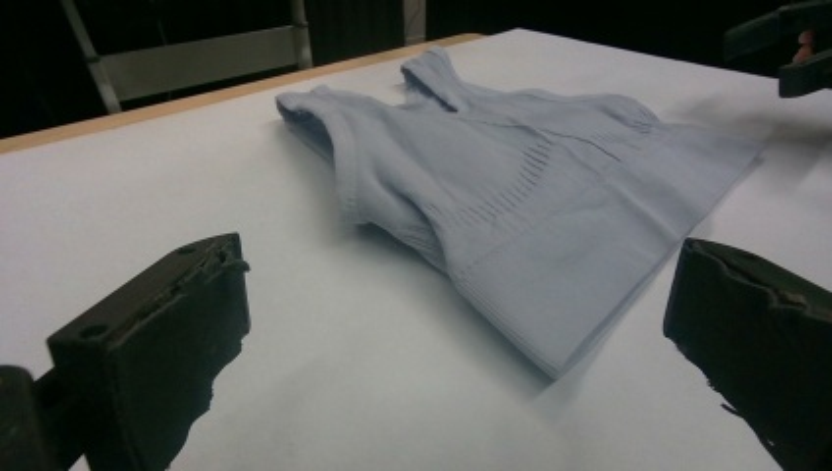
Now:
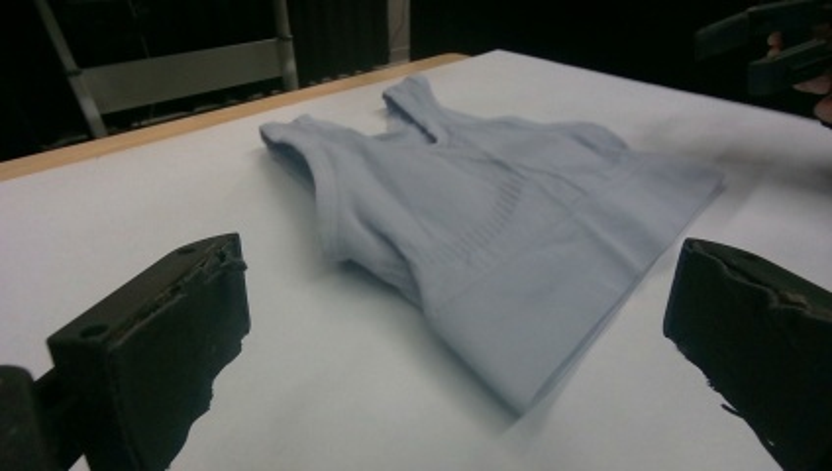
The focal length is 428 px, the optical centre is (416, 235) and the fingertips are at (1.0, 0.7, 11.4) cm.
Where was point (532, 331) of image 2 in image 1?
[564, 295]
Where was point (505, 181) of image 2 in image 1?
[531, 146]
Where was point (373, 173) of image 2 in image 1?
[394, 137]
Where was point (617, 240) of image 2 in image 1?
[650, 207]
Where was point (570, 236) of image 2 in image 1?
[601, 202]
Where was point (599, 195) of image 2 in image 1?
[630, 162]
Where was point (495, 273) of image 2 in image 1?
[523, 236]
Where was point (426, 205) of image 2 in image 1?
[449, 168]
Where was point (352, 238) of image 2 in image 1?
[372, 199]
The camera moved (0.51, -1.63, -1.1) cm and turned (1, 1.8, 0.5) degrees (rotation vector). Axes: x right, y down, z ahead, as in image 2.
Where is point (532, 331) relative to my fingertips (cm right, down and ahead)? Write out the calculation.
Match in image 1: (564, 295)
Lens distortion: small
Without the rotation = (564, 295) rotated by (-1, -1.8, -0.5) degrees = (550, 301)
Disparity in y = 301 - 331 = -30 px
Pixels from centre = 301 - 235 = 66 px
Depth = (focal length * move down - pixels from centre * move ahead) / disparity = (428 * (-1.63) - 66 * (-1.1)) / (-30) = (-697.64 - (-72.6)) / (-30) = -625.04 / (-30) = 20.8 cm
Right of the camera = (x - centre x) * depth / focal length = (532 - 416) * 20.8 / 428 = 5.6 cm
Down from the camera = (y - centre y) * depth / focal length = (331 - 235) * 20.8 / 428 = 4.7 cm
From the fingertips = (right, down, depth) - fingertips = (5.6, 4.7, 20.8) - (1.0, 0.7, 11.4) = (4.6, 4.0, 9.4) cm
Would the fingertips close on that exact spot? no
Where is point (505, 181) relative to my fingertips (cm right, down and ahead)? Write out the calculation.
Match in image 1: (531, 146)
Lens distortion: small
Without the rotation = (531, 146) rotated by (-1, -1.8, -0.5) degrees = (516, 154)
Disparity in y = 154 - 181 = -27 px
Pixels from centre = 154 - 235 = -81 px
Depth = (focal length * move down - pixels from centre * move ahead) / disparity = (428 * (-1.63) - (-81) * (-1.1)) / (-27) = (-697.64 - 89.1) / (-27) = -786.74 / (-27) = 29.1 cm
Right of the camera = (x - centre x) * depth / focal length = (505 - 416) * 29.1 / 428 = 6.1 cm
Down from the camera = (y - centre y) * depth / focal length = (181 - 235) * 29.1 / 428 = -3.7 cm
From the fingertips = (right, down, depth) - fingertips = (6.1, -3.7, 29.1) - (1.0, 0.7, 11.4) = (5.1, -4.4, 17.7) cm
Would the fingertips close on that exact spot? no
